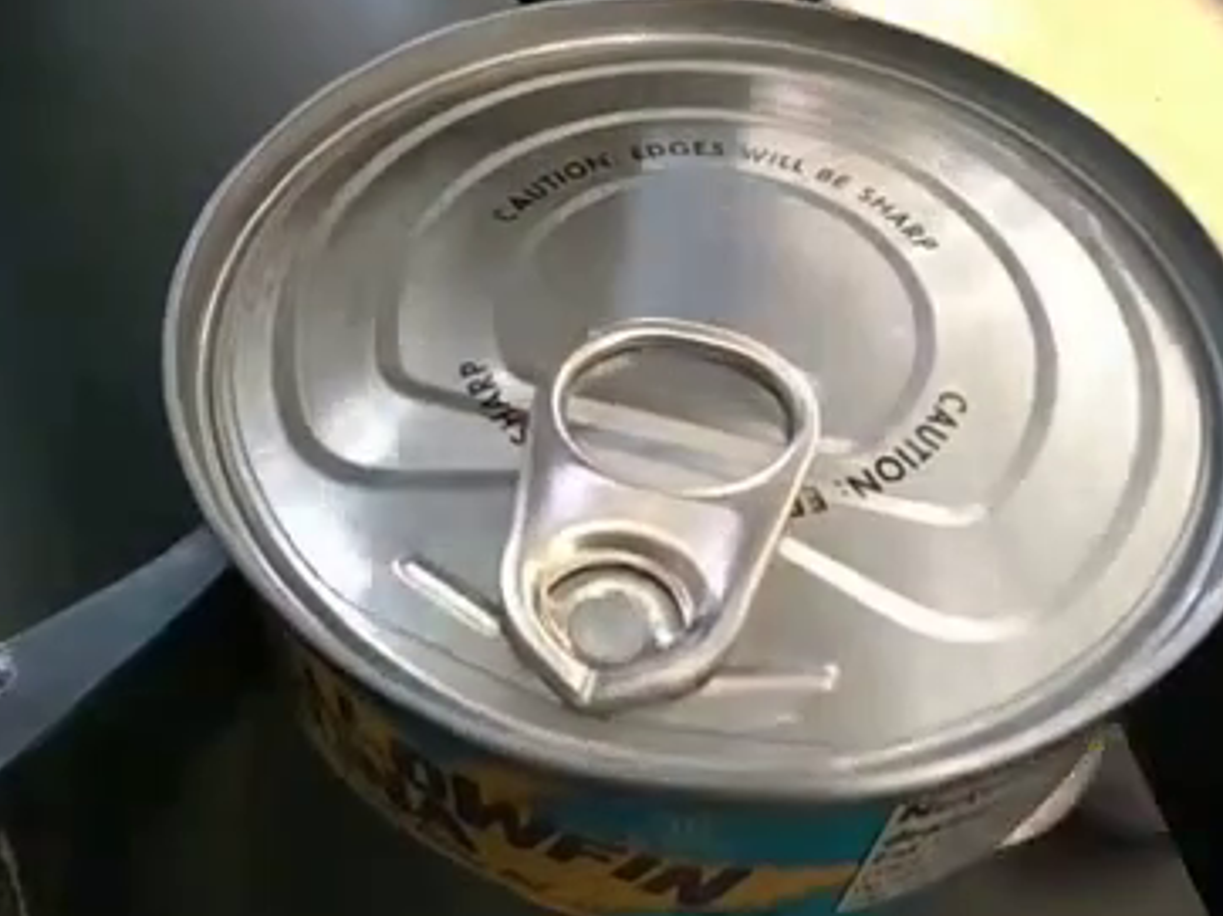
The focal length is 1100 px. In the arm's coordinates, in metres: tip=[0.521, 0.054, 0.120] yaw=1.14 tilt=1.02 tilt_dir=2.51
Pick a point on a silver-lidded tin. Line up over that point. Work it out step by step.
Silver-lidded tin: pixel (714, 572)
Where the gripper would land: (718, 574)
Gap right in the picture ≈ -0.014 m
Gap up in the picture ≈ -0.015 m
Picture right, in the arm's axes = (cos(yaw), sin(yaw)) = (cos(1.14), sin(1.14)) = (0.418, 0.909)
Picture up, in the arm's axes = (-sin(yaw), cos(yaw)) = (-0.909, 0.418)
Move = gap right · picture right + gap up · picture up = -0.014 · (0.418, 0.909) + (-0.015) · (-0.909, 0.418) = (0.008, -0.019) m
Target = tip + move = (0.521, 0.054) + (0.008, -0.019) = (0.529, 0.035) m
Distance to move = √(0.008² + (-0.019)²) = 0.021 m
Lined up before moving (within 0.02 m)? 0.021 ≥ 0.02, so no
